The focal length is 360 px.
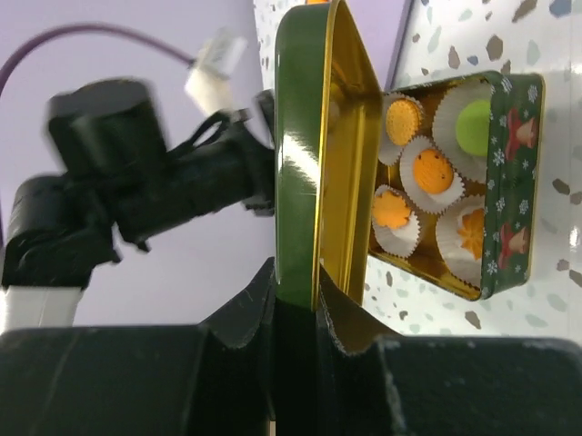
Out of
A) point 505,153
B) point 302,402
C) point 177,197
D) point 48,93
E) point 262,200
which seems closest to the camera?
point 302,402

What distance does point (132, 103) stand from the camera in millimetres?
224

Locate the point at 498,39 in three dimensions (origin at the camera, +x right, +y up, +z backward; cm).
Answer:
(15.5, 14.3, -27.4)

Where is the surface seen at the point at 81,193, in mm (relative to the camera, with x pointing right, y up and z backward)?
(-156, 22, -255)

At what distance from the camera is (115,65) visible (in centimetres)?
68.1

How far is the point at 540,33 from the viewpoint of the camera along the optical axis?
247mm

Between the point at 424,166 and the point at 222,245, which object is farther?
the point at 222,245

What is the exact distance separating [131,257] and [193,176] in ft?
1.746

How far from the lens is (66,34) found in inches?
25.28

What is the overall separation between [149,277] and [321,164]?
29.18 inches

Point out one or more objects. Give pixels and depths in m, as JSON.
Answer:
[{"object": "green lid", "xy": [296, 146], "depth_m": 0.097}]

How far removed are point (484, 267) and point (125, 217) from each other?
266 mm

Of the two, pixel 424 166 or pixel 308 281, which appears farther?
pixel 424 166

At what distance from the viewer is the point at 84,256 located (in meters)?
0.260

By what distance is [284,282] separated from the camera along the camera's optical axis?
105mm

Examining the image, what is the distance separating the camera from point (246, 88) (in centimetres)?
79.1

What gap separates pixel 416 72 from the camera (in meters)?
0.358

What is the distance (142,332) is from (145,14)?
0.832 meters
